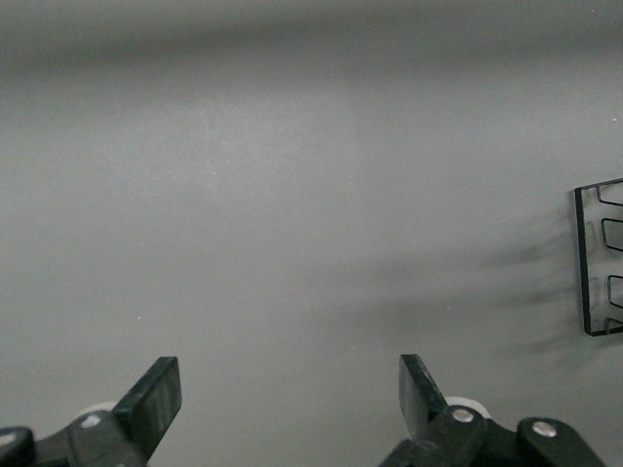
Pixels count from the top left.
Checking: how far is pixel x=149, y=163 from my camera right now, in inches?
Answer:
Approx. 21.4 in.
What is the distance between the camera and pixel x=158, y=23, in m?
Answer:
Approx. 0.521 m.
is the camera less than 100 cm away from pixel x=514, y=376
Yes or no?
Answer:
Yes.
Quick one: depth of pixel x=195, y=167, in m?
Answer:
Approx. 0.545 m.
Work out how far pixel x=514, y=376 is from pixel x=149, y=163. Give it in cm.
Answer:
Approx. 63.9 cm.
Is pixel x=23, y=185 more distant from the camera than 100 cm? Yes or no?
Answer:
No.
